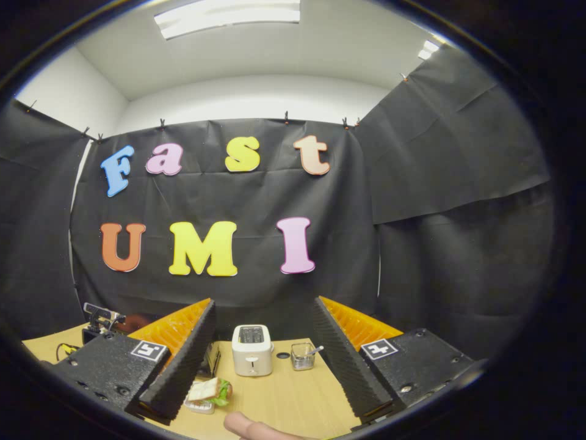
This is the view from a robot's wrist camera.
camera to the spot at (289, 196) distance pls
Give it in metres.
Approximately 0.97m.

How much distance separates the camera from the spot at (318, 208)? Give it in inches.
Approximately 38in.

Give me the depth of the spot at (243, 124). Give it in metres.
Approximately 1.00m.

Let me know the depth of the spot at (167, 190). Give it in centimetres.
Approximately 87cm.

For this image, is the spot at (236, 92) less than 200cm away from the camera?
Yep.

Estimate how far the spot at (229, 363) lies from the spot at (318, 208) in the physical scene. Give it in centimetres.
Approximately 88cm.

